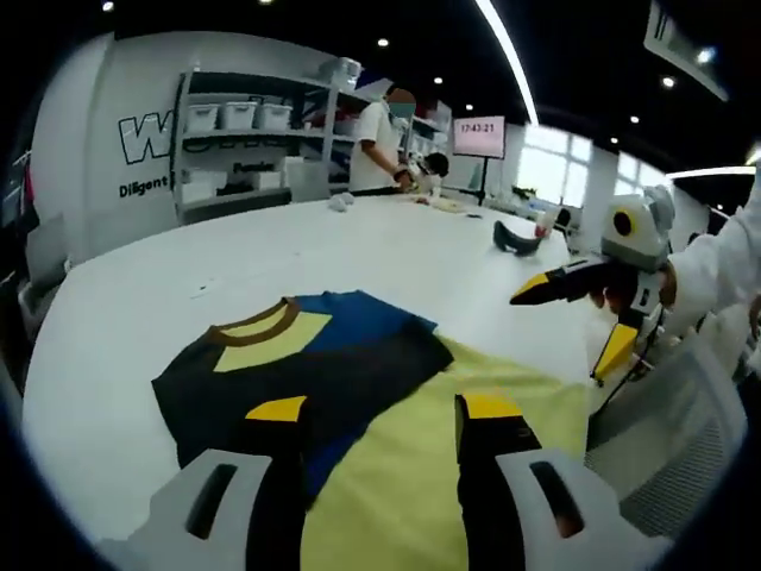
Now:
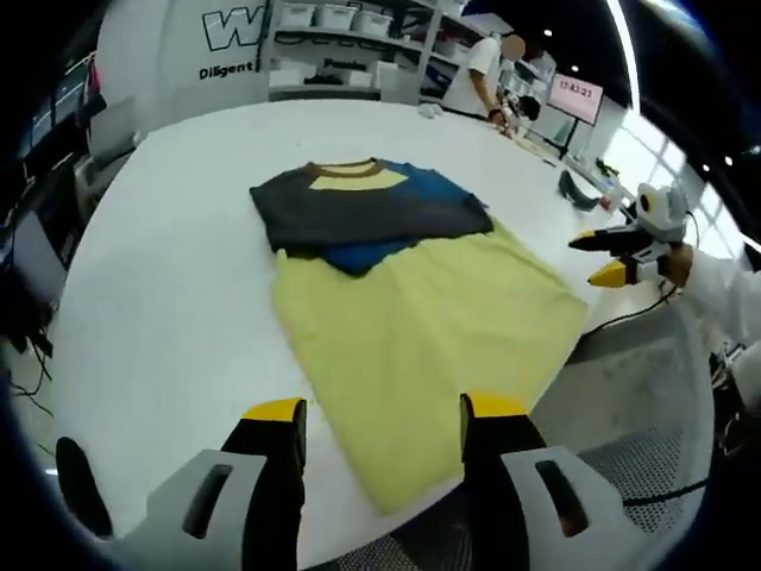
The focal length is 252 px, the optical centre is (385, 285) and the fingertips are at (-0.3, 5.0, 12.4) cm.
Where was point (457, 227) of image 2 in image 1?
[407, 379]
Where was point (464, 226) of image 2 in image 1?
[416, 372]
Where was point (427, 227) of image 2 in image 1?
[371, 397]
